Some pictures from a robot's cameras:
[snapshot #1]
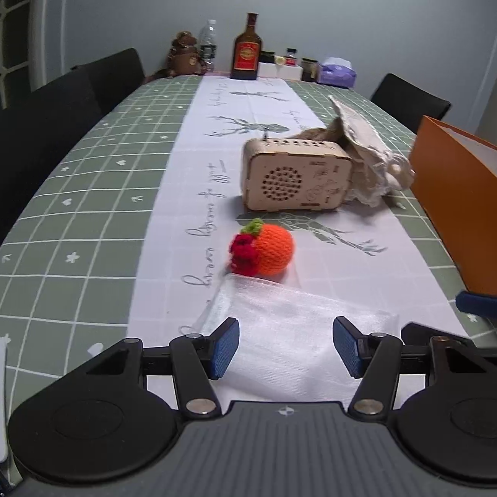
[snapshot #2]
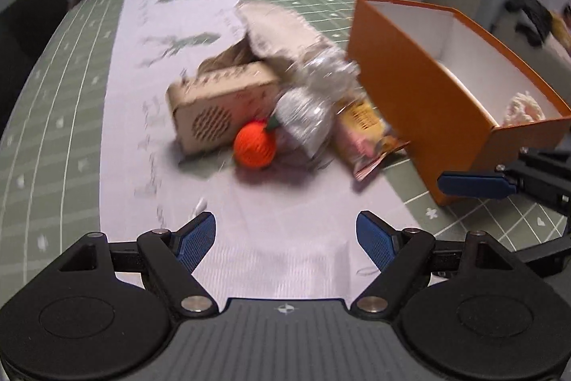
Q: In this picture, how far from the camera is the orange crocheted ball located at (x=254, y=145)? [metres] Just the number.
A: 0.273
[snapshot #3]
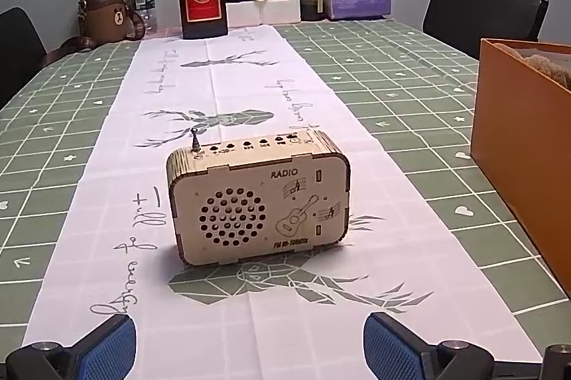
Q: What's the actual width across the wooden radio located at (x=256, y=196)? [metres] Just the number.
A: 0.078
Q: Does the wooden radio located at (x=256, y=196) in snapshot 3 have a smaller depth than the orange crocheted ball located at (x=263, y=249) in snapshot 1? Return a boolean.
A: False
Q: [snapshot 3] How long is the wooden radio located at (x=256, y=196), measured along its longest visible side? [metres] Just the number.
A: 0.114
